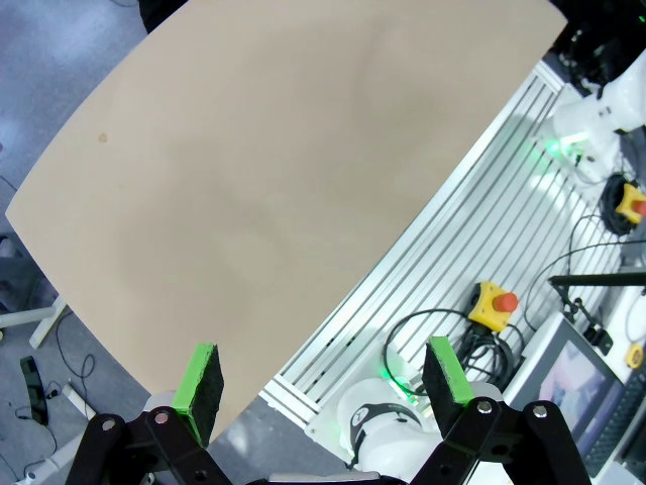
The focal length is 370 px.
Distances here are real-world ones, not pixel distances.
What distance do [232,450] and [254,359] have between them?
1.10 metres

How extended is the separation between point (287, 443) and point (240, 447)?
0.655ft

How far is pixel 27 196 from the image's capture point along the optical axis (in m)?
0.54

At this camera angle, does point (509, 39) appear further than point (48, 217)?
Yes

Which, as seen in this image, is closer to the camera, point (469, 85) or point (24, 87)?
point (469, 85)

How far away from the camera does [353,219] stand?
56.8cm

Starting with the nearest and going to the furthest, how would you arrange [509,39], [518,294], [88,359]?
[509,39] < [518,294] < [88,359]

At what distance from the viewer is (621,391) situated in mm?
663

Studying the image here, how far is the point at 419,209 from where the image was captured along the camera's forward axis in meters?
0.57

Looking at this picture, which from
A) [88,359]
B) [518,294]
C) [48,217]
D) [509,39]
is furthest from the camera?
[88,359]

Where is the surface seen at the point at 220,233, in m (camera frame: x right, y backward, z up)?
(-0.158, -0.556, 0.025)

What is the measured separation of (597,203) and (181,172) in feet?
3.13

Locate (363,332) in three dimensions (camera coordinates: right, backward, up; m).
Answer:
(0.081, -0.699, -0.161)

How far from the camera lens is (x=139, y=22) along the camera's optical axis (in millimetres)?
1453

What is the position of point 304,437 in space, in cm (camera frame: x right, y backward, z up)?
(-7.3, -138.7, -77.3)

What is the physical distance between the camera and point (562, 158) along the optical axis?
0.73m

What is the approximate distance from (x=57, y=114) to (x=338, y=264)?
5.714ft

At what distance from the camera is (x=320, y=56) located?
0.58 meters

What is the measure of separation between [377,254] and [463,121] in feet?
0.94

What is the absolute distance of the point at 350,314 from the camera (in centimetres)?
70.0

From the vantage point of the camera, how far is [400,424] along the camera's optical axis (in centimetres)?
49.6

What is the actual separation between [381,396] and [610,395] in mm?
631
